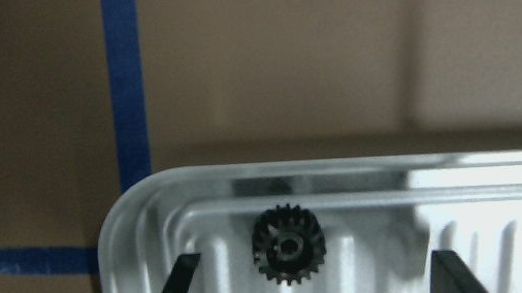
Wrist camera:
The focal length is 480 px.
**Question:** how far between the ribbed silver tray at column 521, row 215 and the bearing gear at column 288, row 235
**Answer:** Approximately 7.5 cm.

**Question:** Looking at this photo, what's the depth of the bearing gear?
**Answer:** Approximately 13.9 cm.

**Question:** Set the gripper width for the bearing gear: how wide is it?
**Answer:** Approximately 2.1 cm.

